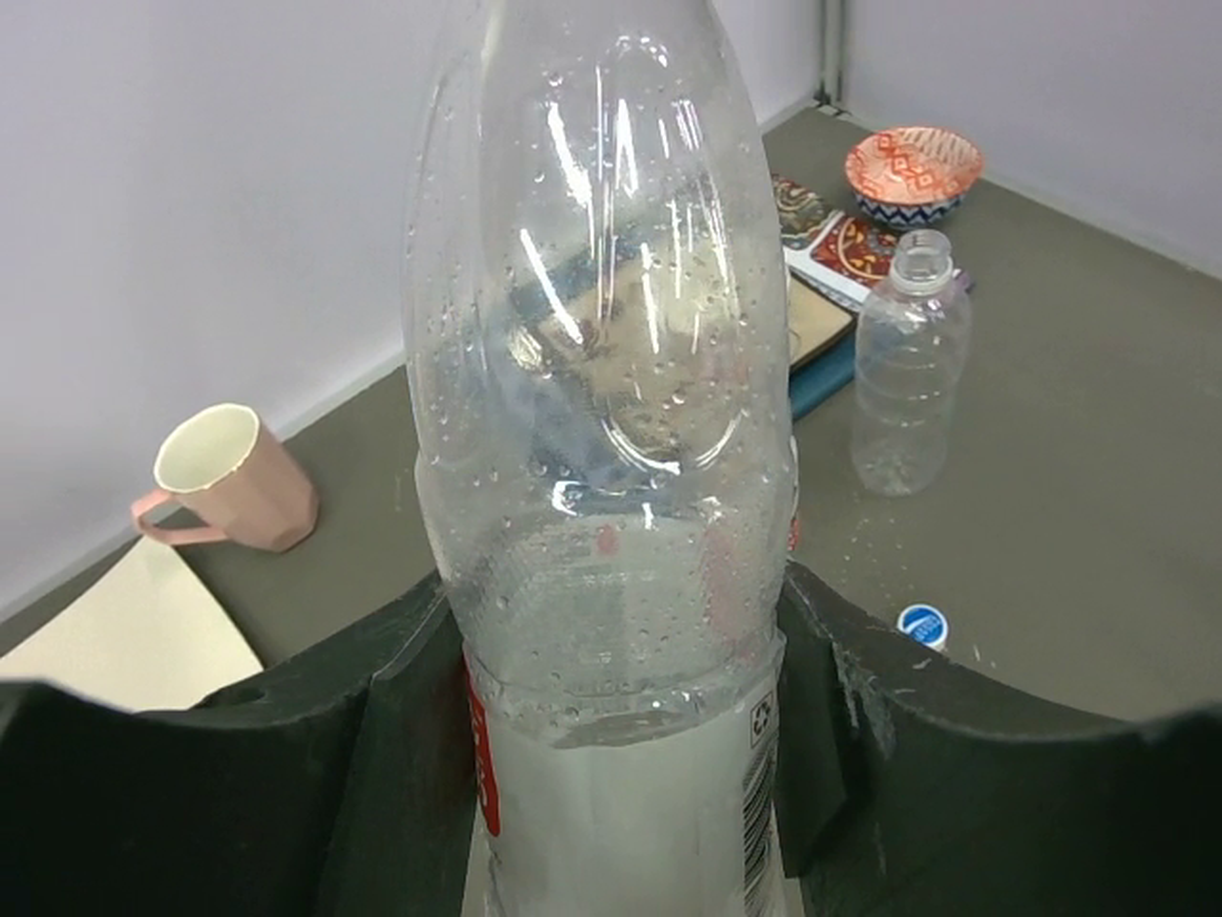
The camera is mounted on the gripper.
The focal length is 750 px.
If you stood opposite the camera facing the lens, which side is the bottle seen at (913,325) on, left or right? Answer: left
Starting from the middle of the photo, should the arm slide right or left to avoid the blue cap seen at (923,621)? Answer: left
